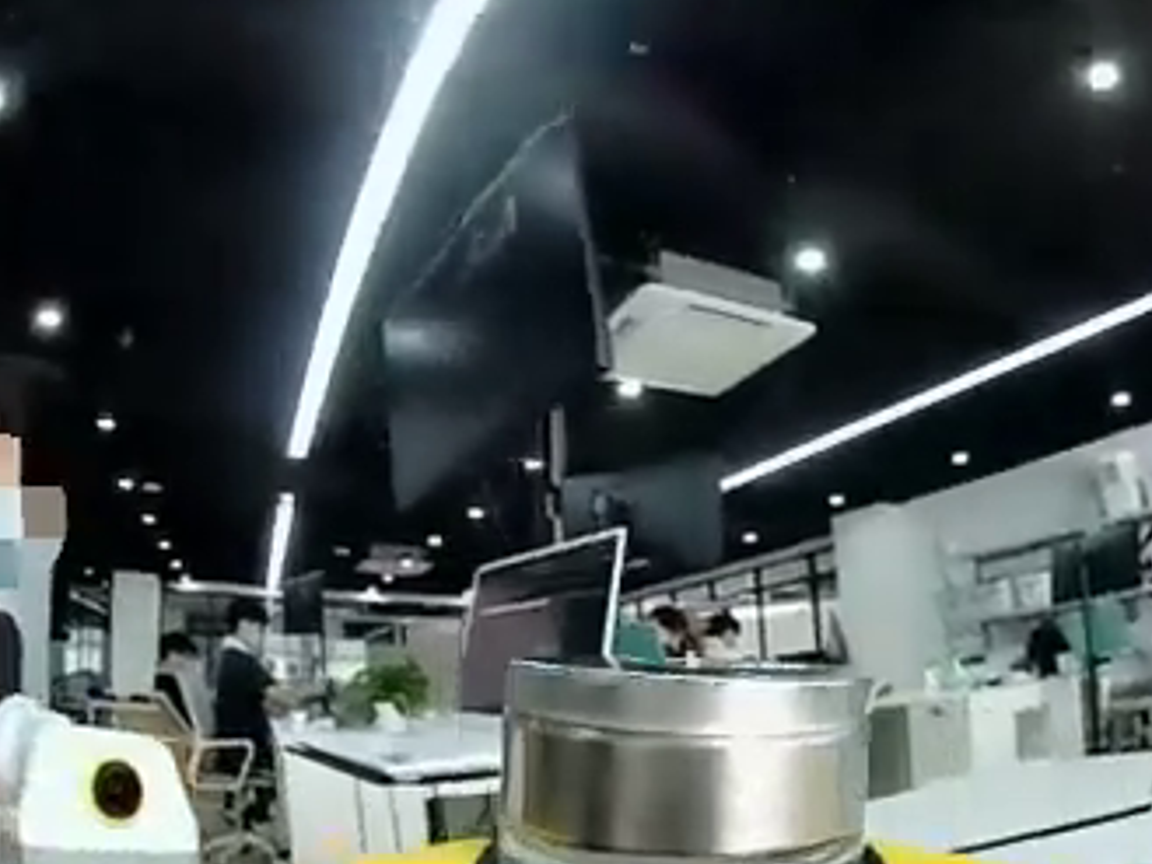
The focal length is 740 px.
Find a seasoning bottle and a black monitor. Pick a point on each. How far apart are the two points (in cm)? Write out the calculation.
Seasoning bottle: at (681, 806), depth ≈ 8.6 cm
Black monitor: at (667, 508), depth ≈ 214.7 cm
Offset across the image ≈ 6.4 cm
Depth offset = 214.7 - 8.6 = 206.1 cm
Total distance = √(offset across the image² + depth offset²) = √(6.4² + 206.1²) = 206.2 cm
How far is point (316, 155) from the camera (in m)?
2.53
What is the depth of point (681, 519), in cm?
212.1
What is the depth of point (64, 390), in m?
3.82
